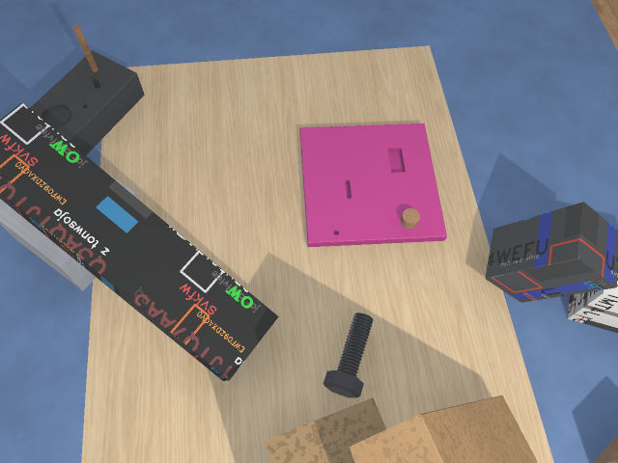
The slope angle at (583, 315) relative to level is 90°.
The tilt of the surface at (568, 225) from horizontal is 57°.
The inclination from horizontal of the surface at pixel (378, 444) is 35°.
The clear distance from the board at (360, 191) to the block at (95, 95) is 161 mm.
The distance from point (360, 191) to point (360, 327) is 129 mm.
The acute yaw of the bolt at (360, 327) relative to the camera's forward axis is 16°.
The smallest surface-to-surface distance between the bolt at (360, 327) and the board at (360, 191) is 66 mm.
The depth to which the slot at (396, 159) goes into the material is 7 mm.
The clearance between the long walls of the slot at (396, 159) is 13 mm.
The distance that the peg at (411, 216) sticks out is 9 mm.
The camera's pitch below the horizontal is 63°.
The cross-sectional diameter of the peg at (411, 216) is 15 mm.
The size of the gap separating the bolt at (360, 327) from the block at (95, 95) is 288 mm.
